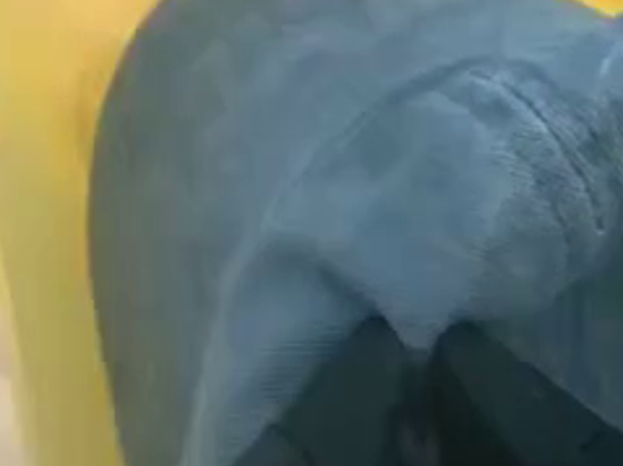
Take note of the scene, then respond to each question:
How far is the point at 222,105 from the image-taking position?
130mm

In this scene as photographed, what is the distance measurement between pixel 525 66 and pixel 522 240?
2.6 cm

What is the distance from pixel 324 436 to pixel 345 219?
34 mm

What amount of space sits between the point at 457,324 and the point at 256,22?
2.53 inches

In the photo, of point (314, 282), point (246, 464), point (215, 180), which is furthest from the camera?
point (215, 180)

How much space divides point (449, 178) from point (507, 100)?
0.01 meters

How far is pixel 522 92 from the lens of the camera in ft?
0.36

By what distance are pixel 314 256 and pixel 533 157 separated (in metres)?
0.03

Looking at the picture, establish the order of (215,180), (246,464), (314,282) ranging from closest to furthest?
(246,464) < (314,282) < (215,180)

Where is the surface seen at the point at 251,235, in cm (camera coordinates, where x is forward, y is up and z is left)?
(11.0, 0.0, 0.8)

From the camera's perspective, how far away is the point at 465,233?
0.10 metres

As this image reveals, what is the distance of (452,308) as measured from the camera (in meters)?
0.10

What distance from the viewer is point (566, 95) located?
110mm

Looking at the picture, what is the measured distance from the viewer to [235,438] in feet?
0.31

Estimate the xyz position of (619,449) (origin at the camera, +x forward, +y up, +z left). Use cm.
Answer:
(7.1, -1.8, -2.6)

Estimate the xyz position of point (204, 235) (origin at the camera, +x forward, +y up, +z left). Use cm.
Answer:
(12.0, 0.0, 1.5)

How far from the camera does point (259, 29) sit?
0.450ft

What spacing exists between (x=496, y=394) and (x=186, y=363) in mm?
49

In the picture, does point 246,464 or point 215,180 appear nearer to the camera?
point 246,464

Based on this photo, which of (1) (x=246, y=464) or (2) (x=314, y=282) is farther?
(2) (x=314, y=282)

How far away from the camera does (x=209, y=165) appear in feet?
0.41

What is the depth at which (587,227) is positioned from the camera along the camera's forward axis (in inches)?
4.19
